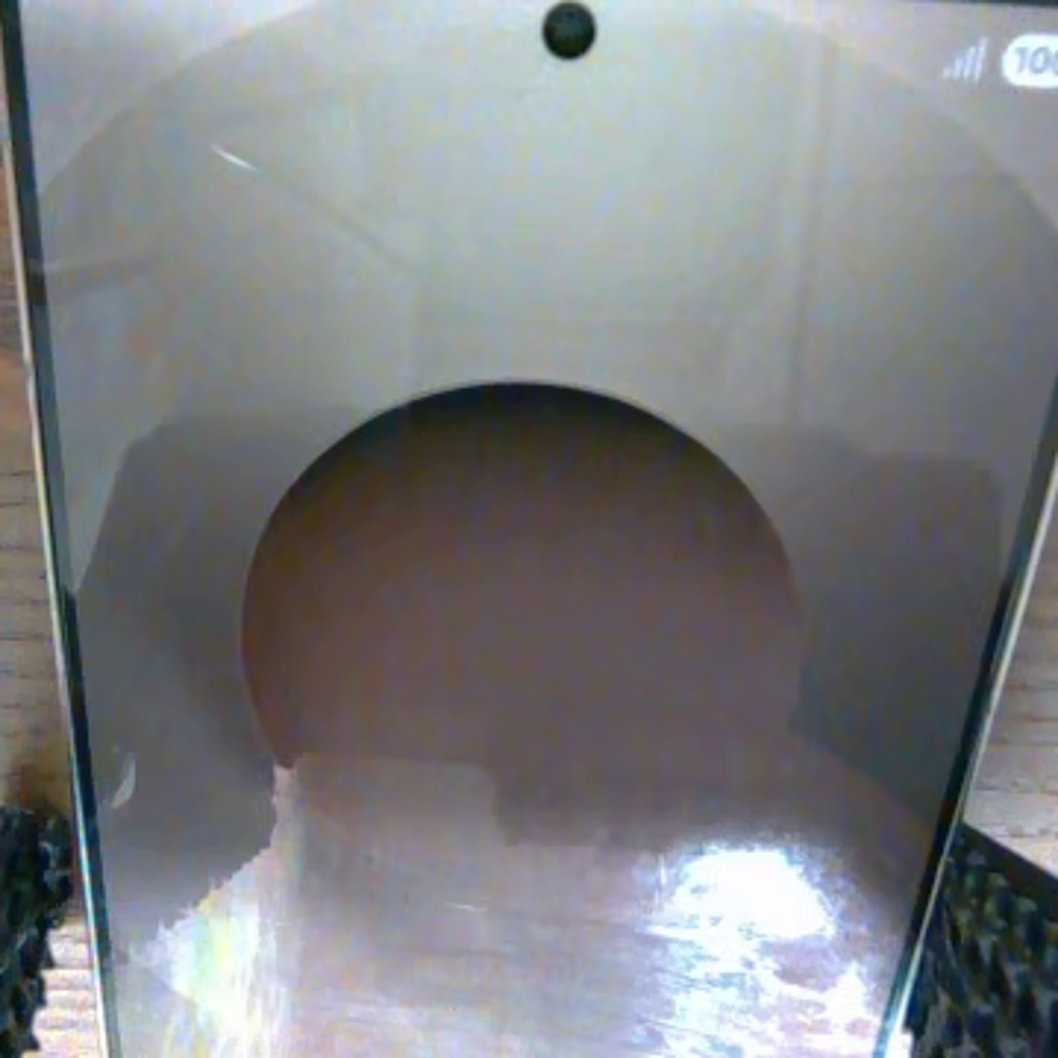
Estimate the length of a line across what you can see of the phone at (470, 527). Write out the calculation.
Real size: about 8.5 cm
Endpoints: (45, 527), (1041, 527)
Size in pixels = 1041 - 45 = 996 px
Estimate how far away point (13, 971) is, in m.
0.086
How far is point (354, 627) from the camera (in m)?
0.080
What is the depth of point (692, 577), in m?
0.078
